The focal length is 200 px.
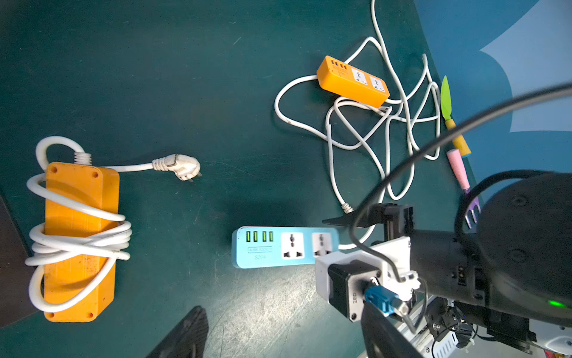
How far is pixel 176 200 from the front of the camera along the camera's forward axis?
28.9cm

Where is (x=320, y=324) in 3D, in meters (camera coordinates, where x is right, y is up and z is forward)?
(0.067, -0.214, 0.350)

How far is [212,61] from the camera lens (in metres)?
0.33

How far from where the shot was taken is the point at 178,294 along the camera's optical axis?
27.9 centimetres

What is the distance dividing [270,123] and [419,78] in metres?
0.45

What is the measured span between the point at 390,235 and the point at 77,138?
0.40m

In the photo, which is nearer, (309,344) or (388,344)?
(388,344)

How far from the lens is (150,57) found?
0.30 m

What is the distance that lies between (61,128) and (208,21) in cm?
25.8

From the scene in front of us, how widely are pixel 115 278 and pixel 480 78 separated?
832 millimetres

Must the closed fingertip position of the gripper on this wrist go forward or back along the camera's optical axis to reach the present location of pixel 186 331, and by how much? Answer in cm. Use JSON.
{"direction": "back", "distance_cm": 2.4}

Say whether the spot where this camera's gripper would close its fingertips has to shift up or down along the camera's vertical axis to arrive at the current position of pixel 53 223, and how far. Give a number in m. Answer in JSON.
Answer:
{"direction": "up", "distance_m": 0.023}

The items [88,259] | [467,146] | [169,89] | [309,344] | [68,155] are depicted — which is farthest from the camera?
[467,146]

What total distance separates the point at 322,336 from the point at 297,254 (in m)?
0.17

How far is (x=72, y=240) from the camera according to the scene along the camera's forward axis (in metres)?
0.19

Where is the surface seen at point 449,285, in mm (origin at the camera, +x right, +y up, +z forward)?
(154, -80, 184)

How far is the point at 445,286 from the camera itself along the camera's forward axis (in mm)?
186

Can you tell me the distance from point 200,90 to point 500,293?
1.341 feet

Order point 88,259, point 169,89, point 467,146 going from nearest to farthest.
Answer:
point 88,259, point 169,89, point 467,146

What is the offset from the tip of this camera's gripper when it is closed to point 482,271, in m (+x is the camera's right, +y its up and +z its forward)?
(0.168, -0.011, 0.072)

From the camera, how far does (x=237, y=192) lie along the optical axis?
1.056 feet

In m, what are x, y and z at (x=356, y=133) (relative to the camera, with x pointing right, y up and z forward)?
(0.151, 0.112, 0.409)

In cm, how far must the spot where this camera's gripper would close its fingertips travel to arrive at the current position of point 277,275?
24.9

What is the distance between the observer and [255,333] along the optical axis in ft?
1.02

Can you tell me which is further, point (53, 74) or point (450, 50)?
point (450, 50)

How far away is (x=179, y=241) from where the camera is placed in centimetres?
28.6

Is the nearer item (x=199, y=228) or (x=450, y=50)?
(x=199, y=228)
